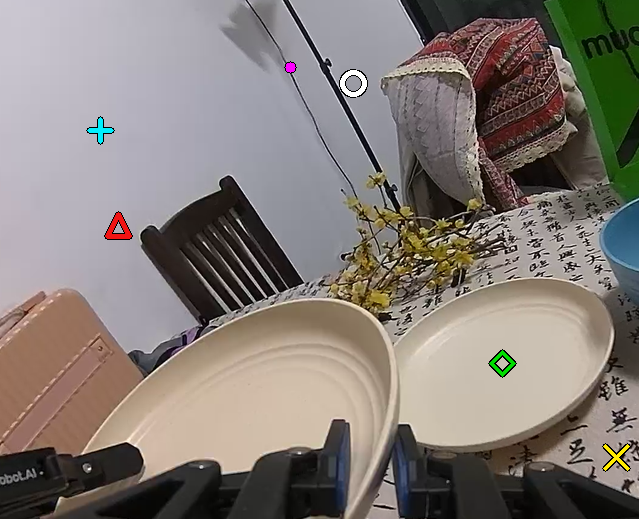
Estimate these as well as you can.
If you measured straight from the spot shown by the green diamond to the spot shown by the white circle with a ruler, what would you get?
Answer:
167.0 cm
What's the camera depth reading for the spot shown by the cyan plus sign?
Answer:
102.0 cm
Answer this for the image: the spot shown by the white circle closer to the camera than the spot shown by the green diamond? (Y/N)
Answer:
N
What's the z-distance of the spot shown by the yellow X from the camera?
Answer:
20.9 cm
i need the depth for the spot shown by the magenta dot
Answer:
182.8 cm
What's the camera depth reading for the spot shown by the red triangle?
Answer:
98.6 cm
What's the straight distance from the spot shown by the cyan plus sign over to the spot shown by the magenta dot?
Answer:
103.6 cm
